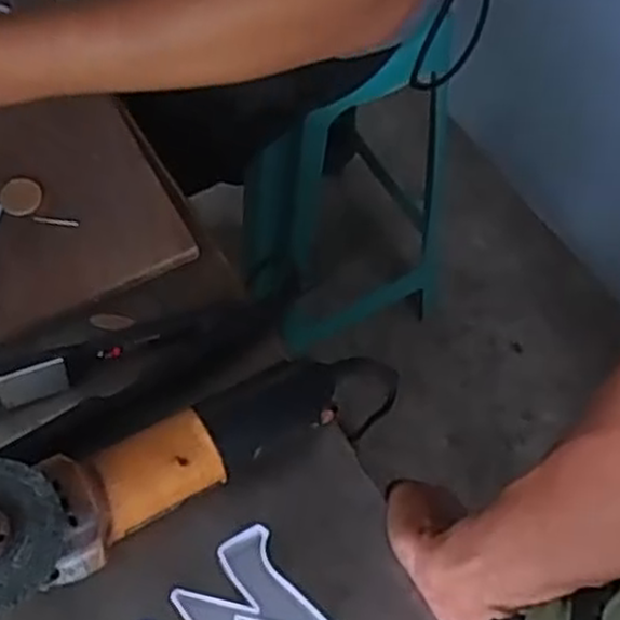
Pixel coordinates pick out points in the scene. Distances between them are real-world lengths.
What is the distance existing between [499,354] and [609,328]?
0.205 m

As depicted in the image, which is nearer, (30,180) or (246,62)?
(246,62)

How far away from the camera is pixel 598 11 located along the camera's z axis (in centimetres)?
144.2

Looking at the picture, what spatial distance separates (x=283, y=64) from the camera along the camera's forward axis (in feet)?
1.620

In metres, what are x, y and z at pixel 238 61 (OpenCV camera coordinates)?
(-0.042, -0.146, 0.483)

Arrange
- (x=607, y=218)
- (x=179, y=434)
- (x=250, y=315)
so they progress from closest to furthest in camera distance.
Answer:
1. (x=179, y=434)
2. (x=250, y=315)
3. (x=607, y=218)

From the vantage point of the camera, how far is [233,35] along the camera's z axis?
0.467m

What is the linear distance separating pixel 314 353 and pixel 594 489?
101.2 cm

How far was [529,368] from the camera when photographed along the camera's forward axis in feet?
4.891

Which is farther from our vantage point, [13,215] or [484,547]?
[13,215]

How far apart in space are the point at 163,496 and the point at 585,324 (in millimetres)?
1163

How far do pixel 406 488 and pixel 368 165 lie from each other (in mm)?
899

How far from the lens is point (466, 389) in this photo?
1.461 m

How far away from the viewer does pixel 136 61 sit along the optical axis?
465 millimetres

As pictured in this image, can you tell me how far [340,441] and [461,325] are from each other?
36.63 inches

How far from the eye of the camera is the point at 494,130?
1623 millimetres

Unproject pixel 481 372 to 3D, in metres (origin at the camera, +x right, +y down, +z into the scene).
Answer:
(0.289, 0.104, 1.483)

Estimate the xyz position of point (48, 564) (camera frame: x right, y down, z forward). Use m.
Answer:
(-0.152, 0.147, 0.480)

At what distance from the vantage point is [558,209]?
1.688 metres

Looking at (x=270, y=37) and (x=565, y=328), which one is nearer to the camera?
(x=270, y=37)

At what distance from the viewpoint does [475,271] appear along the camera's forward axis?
160.5cm

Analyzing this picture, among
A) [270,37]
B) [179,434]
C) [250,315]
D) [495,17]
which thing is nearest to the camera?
[270,37]

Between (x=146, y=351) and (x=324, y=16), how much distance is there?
0.272 meters
